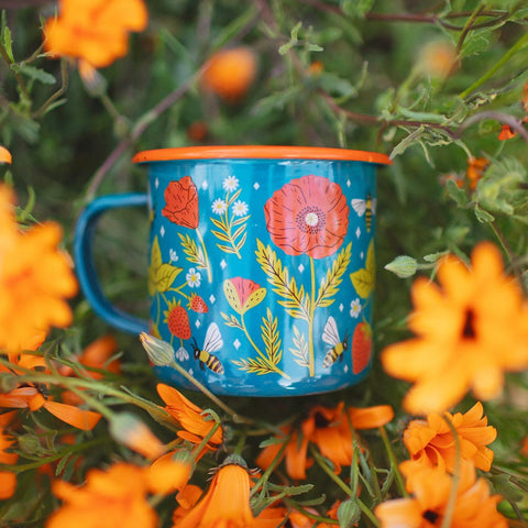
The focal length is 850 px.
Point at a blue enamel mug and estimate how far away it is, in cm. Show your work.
Pixel: (254, 265)
Edges: (83, 212), (371, 303)
Span in pixels = √((371 - 83)² + (303 - 212)²) = 302 px
True span ≈ 10.2 cm
Depth = focal length × true span / span in pixels = 850 × 10.2 / 302 = 28.7 cm
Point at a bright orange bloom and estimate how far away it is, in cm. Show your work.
Pixel: (325, 437)
Edges: (259, 465), (391, 407)
Span in pixels = √((391 - 259)² + (465 - 407)²) = 144 px
True span ≈ 5.3 cm
Depth = focal length × true span / span in pixels = 850 × 5.3 / 144 = 31.3 cm
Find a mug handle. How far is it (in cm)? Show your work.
Pixel: (89, 264)
Edges: (98, 198), (109, 323)
Span in pixels = √((109 - 98)² + (323 - 198)²) = 125 px
True span ≈ 4.9 cm
Depth = focal length × true span / span in pixels = 850 × 4.9 / 125 = 33.3 cm
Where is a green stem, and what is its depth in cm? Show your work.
Pixel: (393, 462)
Edges: (381, 427), (405, 496)
Span in pixels = √((405 - 381)² + (496 - 427)²) = 73 px
True span ≈ 2.4 cm
Depth = focal length × true span / span in pixels = 850 × 2.4 / 73 = 27.9 cm
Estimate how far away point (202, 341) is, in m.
0.289
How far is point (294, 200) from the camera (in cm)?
27.9
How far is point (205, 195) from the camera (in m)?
0.283
